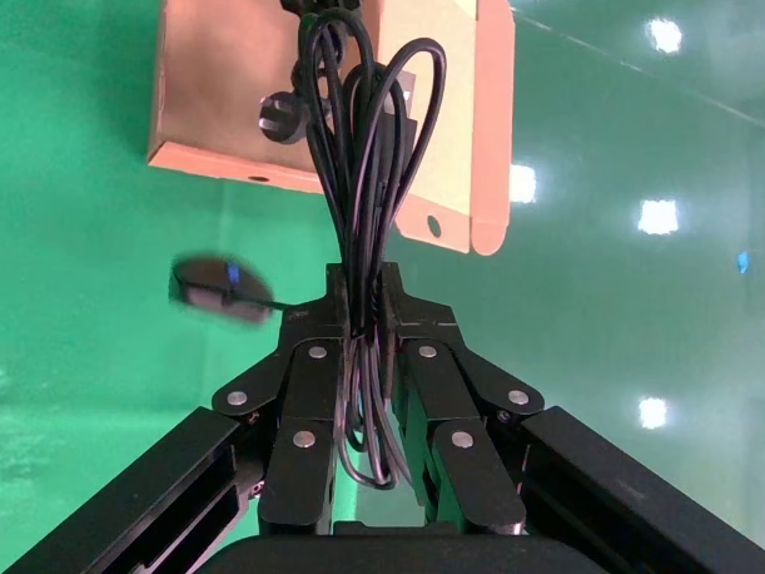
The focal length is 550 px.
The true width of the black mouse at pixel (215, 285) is 4.7 cm.
